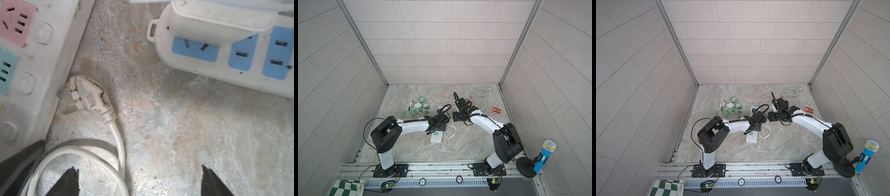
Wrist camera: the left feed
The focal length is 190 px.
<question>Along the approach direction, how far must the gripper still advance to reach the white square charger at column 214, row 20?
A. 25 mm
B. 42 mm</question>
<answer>A</answer>
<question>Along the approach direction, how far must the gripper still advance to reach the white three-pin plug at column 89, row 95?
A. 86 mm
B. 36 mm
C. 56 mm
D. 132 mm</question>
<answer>A</answer>
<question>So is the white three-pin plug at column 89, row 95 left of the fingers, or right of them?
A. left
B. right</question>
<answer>A</answer>
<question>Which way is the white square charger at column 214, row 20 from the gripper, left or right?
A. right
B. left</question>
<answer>A</answer>
